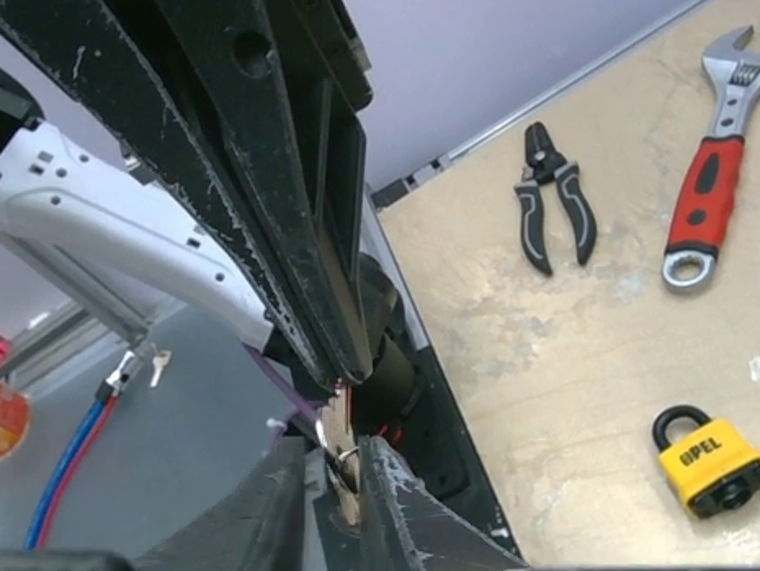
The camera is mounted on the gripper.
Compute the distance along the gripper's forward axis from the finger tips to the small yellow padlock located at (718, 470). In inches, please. 4.8 inches
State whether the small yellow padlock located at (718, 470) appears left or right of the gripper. right
